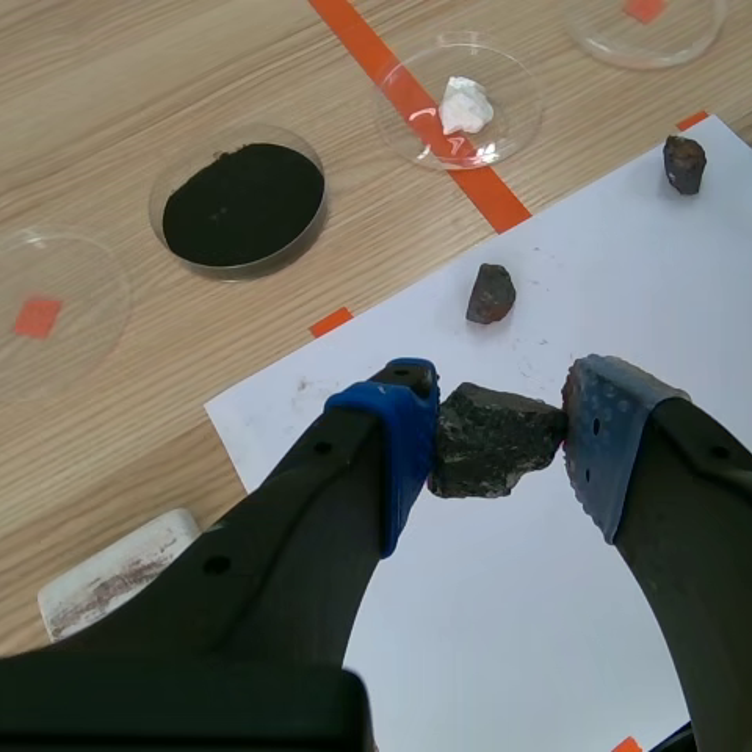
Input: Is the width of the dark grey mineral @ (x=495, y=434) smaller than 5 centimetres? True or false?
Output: true
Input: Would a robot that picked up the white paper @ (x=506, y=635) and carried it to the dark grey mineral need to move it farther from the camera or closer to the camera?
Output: closer
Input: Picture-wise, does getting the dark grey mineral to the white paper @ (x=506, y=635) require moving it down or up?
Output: down
